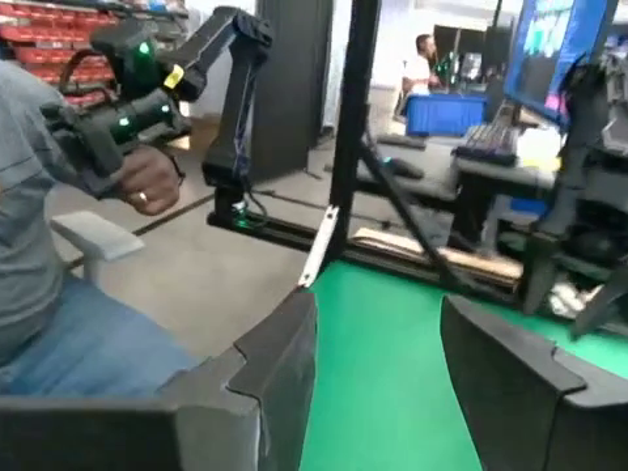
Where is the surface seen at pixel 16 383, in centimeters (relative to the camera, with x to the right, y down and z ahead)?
(-33.9, 17.0, 49.9)

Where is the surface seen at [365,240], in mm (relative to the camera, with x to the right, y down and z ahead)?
(108, 10, 874)

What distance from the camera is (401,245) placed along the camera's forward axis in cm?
85.8

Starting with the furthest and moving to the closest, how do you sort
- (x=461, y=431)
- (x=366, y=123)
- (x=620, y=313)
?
1. (x=366, y=123)
2. (x=461, y=431)
3. (x=620, y=313)

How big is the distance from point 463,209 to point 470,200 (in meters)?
0.028

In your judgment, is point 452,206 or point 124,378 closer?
point 124,378

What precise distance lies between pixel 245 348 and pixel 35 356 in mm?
561

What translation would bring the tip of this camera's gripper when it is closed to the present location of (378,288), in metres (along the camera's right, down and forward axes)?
(0.098, 0.074, 0.631)

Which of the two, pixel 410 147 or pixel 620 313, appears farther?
pixel 410 147

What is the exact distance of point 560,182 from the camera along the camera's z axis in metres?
0.418

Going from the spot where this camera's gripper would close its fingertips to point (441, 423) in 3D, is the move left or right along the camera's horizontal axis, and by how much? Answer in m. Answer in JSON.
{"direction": "right", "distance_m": 0.131}

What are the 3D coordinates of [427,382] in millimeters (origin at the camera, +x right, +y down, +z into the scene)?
(147, 190, 538)

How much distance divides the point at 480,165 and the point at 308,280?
20.02 inches

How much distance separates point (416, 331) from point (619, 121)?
381 millimetres

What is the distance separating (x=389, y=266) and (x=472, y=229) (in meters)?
0.329

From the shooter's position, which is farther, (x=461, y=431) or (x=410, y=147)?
(x=410, y=147)

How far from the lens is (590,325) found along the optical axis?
34.6 centimetres

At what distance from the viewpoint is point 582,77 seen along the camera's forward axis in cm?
56.4

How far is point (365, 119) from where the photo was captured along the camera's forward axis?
0.673m

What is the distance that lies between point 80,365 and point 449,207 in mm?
823

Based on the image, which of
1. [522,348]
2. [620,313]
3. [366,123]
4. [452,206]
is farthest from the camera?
[452,206]

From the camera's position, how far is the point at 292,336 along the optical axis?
7.9 centimetres

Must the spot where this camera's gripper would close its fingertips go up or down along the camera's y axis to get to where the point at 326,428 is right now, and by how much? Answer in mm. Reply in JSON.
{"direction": "down", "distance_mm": 193}

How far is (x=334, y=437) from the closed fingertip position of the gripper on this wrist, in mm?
396

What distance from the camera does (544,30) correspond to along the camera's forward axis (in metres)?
1.042

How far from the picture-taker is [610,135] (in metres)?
0.460

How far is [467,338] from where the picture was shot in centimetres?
8.7
